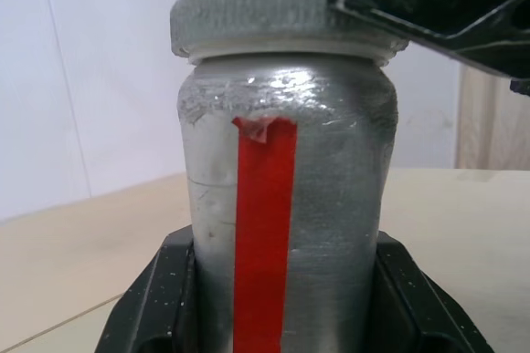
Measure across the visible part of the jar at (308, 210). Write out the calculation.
Physical size ~ 3.5 cm
Edges: (191, 210), (379, 210)
Size in pixels = 379 - 191 = 188 px
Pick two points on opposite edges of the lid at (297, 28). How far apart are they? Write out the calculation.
Physical size ~ 3.6 cm
Edges: (170, 28), (379, 29)
Size in pixels = sqrt((379 - 170)**2 + (29 - 28)**2) = 209 px
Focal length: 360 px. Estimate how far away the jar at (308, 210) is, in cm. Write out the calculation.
Depth = focal length * physical size / size in pixels = 360 * 3.5 / 188 = 6.7 cm
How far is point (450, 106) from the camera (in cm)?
83.3
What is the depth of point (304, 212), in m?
0.061
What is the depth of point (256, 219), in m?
0.062
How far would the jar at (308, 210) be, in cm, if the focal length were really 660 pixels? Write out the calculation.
Depth = focal length * physical size / size in pixels = 660 * 3.5 / 188 = 12.3 cm
